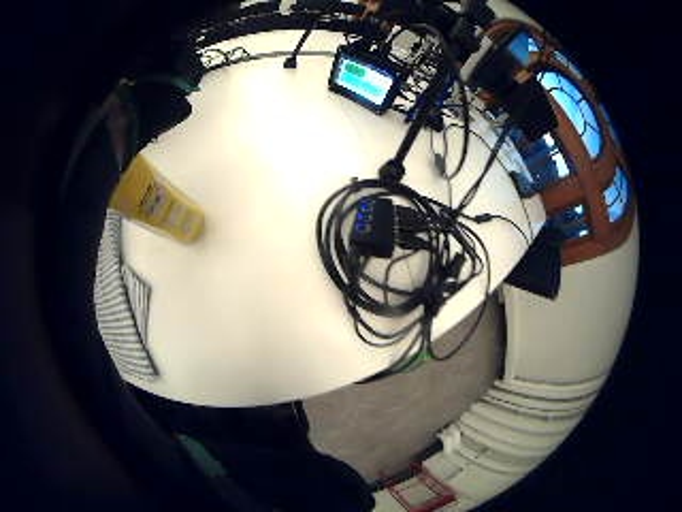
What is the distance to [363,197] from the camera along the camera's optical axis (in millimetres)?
178

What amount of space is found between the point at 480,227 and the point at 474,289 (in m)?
0.111

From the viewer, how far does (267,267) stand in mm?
152

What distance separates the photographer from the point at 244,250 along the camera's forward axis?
0.493ft

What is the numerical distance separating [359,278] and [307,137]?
0.671ft

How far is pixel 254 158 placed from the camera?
6.99 inches

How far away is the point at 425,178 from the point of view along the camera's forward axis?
0.223 meters

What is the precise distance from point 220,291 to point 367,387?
136.3cm

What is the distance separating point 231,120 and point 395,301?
377 mm

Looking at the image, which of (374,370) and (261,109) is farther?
(261,109)

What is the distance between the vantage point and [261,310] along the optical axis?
5.54 inches

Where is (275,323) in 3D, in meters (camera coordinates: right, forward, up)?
(-0.069, 0.141, -0.075)

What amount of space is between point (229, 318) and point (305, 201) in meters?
0.151

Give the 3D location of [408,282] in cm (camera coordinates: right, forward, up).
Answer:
(7.5, 18.4, -4.3)

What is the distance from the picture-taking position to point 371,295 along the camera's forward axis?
171mm

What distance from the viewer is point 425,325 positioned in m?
0.152

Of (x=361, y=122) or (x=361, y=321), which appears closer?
(x=361, y=321)

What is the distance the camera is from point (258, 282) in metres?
0.147

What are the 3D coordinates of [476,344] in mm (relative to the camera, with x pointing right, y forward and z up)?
(1081, 953, -815)

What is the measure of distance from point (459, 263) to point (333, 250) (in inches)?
5.94
